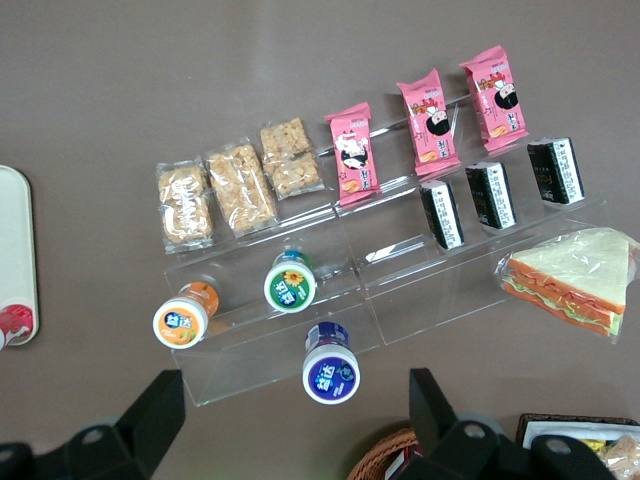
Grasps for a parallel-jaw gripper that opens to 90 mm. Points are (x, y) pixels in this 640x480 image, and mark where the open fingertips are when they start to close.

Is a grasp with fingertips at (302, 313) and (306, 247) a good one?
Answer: Yes

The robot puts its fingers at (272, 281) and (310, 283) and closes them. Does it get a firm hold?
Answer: No

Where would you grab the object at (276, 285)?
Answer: [[258, 275], [323, 286]]

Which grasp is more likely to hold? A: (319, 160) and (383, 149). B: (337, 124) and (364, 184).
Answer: A

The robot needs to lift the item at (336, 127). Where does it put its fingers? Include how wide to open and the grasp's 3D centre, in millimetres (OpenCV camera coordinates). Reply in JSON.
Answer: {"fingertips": [[327, 162], [376, 154]], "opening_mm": 67, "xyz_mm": [37, -111, 522]}

